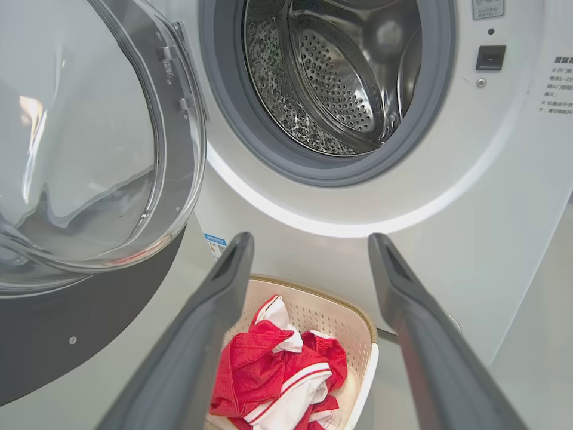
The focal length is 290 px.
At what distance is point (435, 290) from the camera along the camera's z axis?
15.27 inches

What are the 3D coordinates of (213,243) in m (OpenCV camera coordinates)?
(-0.151, 0.058, 0.605)

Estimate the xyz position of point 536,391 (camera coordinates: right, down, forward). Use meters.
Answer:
(0.384, 0.271, 0.400)

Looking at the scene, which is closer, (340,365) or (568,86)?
(568,86)

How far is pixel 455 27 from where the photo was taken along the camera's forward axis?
0.847ft

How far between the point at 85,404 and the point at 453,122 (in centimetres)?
69.1

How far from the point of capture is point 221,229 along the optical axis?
560 millimetres

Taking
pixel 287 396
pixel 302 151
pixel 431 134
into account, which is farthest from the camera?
pixel 302 151

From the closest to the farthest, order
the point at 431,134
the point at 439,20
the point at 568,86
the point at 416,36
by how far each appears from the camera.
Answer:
the point at 568,86 < the point at 439,20 < the point at 431,134 < the point at 416,36

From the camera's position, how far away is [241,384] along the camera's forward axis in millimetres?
378

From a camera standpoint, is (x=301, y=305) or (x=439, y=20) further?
(x=301, y=305)

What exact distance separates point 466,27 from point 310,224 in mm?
291

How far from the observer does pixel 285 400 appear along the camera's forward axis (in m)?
0.387

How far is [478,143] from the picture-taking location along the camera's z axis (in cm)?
28.9

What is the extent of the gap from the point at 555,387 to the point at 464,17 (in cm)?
53.1

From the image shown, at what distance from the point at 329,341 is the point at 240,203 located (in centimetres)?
26.7

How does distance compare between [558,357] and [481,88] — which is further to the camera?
[558,357]

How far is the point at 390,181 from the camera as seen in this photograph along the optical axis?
0.360m

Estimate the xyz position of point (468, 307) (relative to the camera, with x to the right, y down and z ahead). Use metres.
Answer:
(0.248, 0.125, 0.376)

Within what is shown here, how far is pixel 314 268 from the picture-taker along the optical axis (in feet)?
1.585

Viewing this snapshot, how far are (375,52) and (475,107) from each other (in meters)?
0.416

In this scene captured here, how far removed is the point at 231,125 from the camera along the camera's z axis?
442mm

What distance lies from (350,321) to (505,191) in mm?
261
